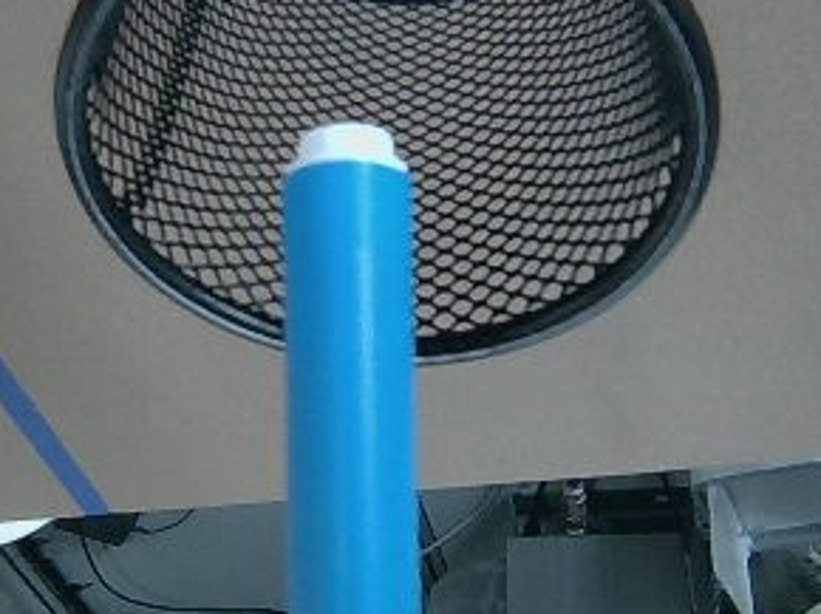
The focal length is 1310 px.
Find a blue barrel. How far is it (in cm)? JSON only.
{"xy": [352, 570], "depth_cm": 13.2}
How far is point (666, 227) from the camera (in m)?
0.182
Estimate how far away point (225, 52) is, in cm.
23.9
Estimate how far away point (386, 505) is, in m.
0.133
